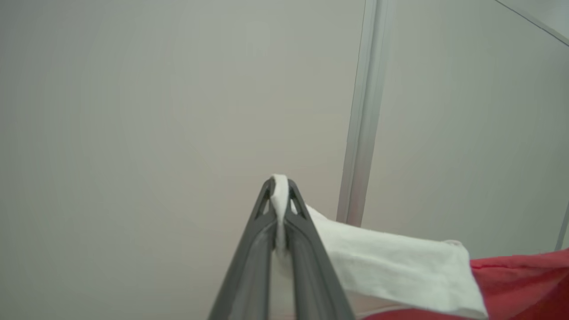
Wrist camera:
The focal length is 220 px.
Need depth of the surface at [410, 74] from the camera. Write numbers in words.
forty-three centimetres
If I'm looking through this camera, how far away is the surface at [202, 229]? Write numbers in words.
thirty-one centimetres
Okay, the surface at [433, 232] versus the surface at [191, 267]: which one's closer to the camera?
the surface at [191, 267]
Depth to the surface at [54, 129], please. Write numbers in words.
twenty-seven centimetres
